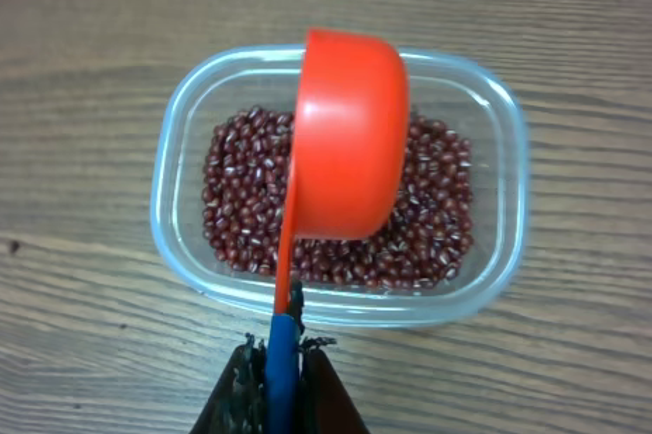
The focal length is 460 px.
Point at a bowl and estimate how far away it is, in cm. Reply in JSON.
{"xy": [246, 77], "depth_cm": 21.7}
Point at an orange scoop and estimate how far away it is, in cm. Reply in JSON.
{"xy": [349, 138], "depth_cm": 11.2}
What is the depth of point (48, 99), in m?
0.30
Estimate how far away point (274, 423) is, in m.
0.06
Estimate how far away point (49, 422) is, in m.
0.26
